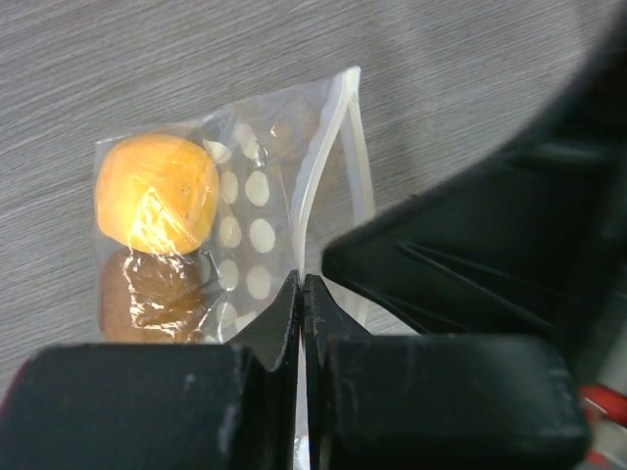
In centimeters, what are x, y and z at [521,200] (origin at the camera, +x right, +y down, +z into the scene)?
(4.8, -0.9, 8.9)

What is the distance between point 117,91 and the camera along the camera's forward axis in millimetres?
230

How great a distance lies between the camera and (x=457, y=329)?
0.113 m

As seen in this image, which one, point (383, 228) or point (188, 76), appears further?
point (188, 76)

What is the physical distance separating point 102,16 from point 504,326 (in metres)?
0.266

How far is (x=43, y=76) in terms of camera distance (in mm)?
229

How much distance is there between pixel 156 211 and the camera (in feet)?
0.592

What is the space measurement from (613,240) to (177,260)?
0.175 metres

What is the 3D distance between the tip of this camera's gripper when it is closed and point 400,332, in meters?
0.123

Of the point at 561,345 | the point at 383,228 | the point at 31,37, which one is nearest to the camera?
the point at 561,345

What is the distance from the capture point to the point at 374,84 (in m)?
0.233

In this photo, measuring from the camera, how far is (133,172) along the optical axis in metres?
0.178

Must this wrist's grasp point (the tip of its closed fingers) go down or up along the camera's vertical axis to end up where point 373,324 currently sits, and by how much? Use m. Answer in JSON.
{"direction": "down", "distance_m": 0.038}

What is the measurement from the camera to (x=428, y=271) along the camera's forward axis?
11.4 centimetres

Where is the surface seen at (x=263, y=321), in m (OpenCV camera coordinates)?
(-0.013, 0.022, 0.098)

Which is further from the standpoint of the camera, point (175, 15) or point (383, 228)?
point (175, 15)

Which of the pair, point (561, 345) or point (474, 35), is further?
point (474, 35)

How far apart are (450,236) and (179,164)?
134mm

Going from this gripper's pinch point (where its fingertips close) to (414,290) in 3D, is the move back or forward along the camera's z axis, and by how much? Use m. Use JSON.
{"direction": "back", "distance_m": 0.030}

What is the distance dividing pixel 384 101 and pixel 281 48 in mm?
70

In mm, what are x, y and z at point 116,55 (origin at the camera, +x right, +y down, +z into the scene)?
(-119, -109, 228)

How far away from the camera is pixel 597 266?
76 millimetres

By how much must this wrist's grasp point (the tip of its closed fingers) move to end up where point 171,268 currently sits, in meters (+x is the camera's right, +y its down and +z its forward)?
(-0.068, -0.002, 0.044)

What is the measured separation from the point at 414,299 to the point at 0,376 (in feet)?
0.898

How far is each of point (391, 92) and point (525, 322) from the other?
17.6cm

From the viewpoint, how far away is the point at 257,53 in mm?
230

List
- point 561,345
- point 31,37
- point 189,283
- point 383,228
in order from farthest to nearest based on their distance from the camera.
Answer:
1. point 31,37
2. point 189,283
3. point 383,228
4. point 561,345
